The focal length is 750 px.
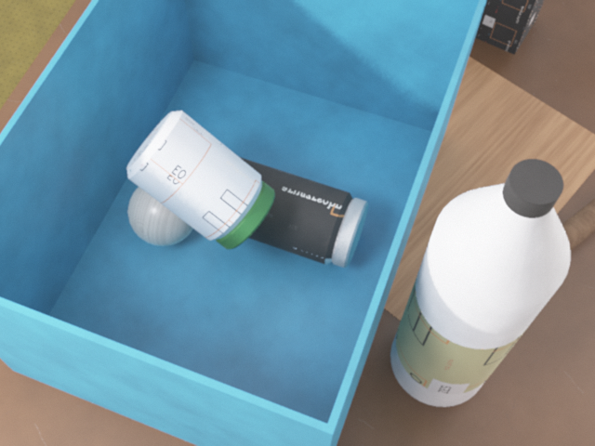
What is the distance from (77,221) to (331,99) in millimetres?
308

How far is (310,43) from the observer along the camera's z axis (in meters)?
0.77

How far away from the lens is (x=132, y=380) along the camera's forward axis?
52.8cm

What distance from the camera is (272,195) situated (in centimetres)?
64.9

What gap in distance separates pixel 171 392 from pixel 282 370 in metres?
0.19

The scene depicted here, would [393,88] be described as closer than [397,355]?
No

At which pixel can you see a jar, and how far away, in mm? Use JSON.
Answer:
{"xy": [310, 217], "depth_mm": 687}

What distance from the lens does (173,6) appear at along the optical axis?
75.9cm

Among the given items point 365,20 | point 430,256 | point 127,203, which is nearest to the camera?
point 430,256

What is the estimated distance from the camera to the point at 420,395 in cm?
66.7

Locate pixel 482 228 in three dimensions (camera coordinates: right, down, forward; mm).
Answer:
(111, 3, 456)

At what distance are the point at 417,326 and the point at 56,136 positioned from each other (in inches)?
12.98

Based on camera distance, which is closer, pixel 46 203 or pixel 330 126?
pixel 46 203

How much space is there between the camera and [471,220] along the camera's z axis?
46.5 cm

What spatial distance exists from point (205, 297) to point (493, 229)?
346 mm

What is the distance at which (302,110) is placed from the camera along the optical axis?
2.723 feet

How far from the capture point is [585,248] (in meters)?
0.76

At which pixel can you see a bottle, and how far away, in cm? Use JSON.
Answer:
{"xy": [481, 284], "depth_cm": 46.9}

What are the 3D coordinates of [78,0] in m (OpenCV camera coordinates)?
(-0.267, -0.272, 0.912)
